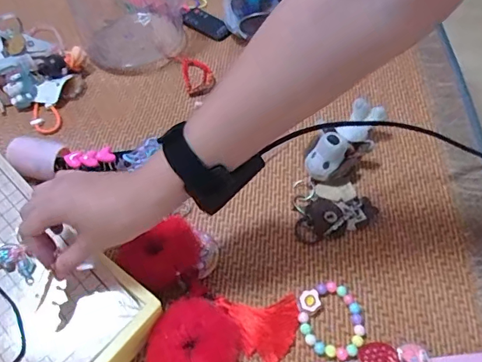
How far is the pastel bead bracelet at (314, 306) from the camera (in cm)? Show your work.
Opposite edges: (331, 281), (331, 359)
Real size: about 7.0 cm
Apparent size = 359 - 281 = 78 px
Focal length: about 460 px
Distance from the camera = focal length * real size / apparent size = 460 * 7.0 / 78 = 41.3 cm
